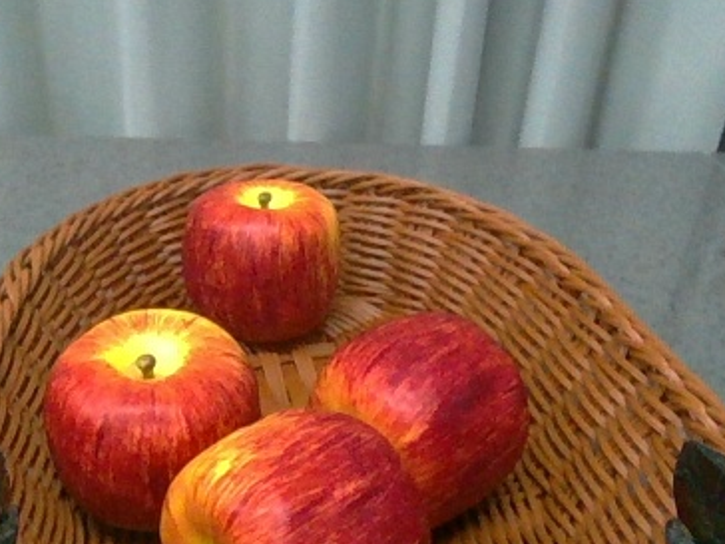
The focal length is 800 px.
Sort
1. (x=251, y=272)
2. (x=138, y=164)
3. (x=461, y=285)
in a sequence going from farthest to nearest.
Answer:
(x=138, y=164)
(x=461, y=285)
(x=251, y=272)

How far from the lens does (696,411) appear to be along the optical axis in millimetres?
258

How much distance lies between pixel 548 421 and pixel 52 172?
40.1 centimetres

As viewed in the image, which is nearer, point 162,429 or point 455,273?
point 162,429

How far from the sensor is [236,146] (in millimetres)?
635

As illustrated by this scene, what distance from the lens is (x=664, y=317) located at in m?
0.442

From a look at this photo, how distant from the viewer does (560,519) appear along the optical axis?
28.4 cm

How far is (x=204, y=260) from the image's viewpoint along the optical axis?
328mm

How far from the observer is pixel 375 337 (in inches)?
10.59

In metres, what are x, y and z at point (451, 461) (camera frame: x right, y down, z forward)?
(0.026, 0.057, 0.244)

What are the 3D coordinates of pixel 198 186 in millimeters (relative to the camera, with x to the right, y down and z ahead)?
(-80, -42, 382)

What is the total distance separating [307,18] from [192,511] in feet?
1.536

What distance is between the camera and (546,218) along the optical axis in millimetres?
545

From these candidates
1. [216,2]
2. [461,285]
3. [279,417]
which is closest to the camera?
[279,417]

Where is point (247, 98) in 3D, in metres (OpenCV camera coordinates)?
(-0.096, -0.145, 0.660)

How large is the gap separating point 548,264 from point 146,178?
0.320 meters

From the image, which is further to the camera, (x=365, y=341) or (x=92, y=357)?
(x=365, y=341)

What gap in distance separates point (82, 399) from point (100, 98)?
460 mm

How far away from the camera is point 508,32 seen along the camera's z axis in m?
0.650

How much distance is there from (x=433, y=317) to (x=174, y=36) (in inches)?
16.36

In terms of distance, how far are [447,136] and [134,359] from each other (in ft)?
1.506

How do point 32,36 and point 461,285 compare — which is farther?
point 32,36

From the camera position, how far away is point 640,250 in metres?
0.511
